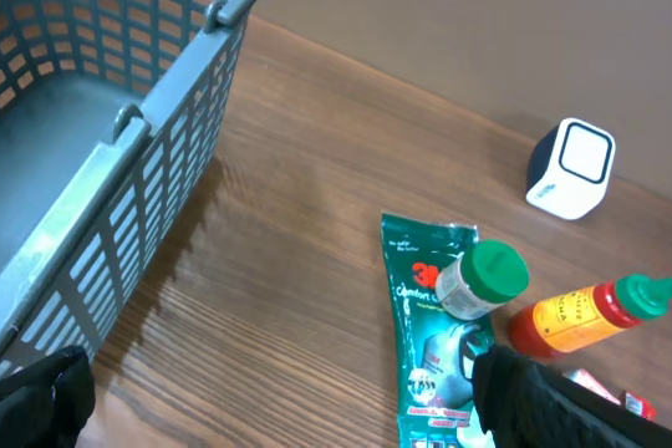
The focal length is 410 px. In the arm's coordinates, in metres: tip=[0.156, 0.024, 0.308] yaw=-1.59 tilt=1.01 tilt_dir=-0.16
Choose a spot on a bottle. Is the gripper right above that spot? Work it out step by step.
Bottle: pixel (576, 317)
Where the gripper would land: (209, 440)
Offset right in the image ≈ 0.350 m
Offset up in the image ≈ 0.111 m
Image right, in the arm's axes = (cos(yaw), sin(yaw)) = (cos(-1.59), sin(-1.59)) = (-0.019, -1.000)
Image up, in the arm's axes = (-sin(yaw), cos(yaw)) = (1.000, -0.019)
Move = offset right * image right + offset up * image up = 0.350 * (-0.019, -1.000) + 0.111 * (1.000, -0.019) = (0.104, -0.352) m
New position = tip + move = (0.156, 0.024) + (0.104, -0.352) = (0.260, -0.328) m
Distance to move = sqrt(0.104^2 + (-0.352)^2) = 0.367 m
Lined up (within 0.02 m)? 0.367 >= 0.02, so no
